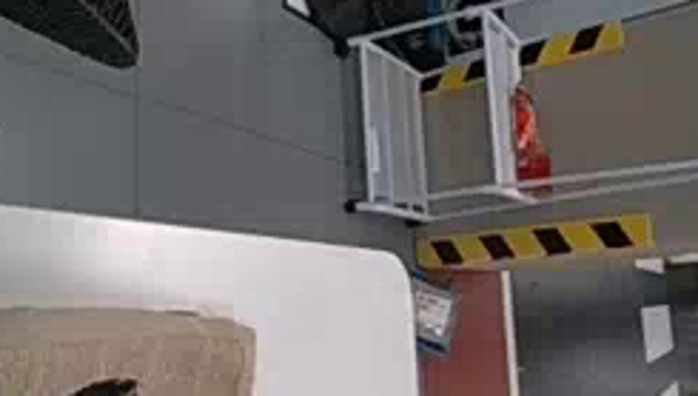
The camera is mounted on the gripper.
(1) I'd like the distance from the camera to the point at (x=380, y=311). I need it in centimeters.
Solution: 48
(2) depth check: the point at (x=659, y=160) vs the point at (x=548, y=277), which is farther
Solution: point at (x=548, y=277)
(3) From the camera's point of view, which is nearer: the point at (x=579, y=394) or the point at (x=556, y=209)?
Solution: point at (x=556, y=209)
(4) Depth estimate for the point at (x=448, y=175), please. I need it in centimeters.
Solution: 218
